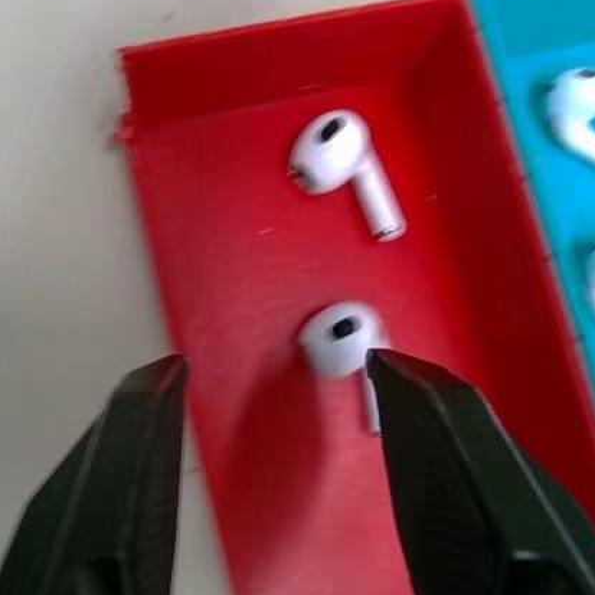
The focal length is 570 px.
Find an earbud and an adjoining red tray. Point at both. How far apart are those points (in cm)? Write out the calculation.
Earbud: at (333, 154), depth ~ 14.3 cm
Adjoining red tray: at (254, 255), depth ~ 14.7 cm
Offset in the image plane ~ 3.2 cm
Depth offset = 14.7 - 14.3 = 0.4 cm
Total distance = sqrt(offset in the image plane**2 + depth offset**2) = sqrt(3.2**2 + 0.4**2) = 3.2 cm
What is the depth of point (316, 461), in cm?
13.8
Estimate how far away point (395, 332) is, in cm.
15.0
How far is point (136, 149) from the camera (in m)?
0.142
